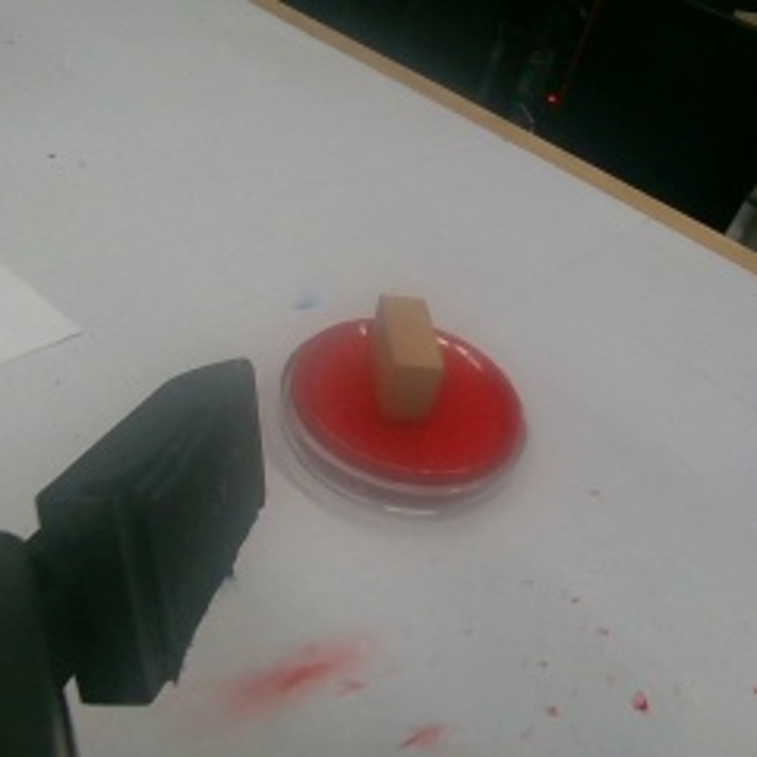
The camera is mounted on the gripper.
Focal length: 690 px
The small wooden stamp block is roughly 2.1 centimeters across.
The actual length of the small wooden stamp block is close to 3.9 centimeters.
The distance between the lens and the small wooden stamp block is 19.8 centimeters.
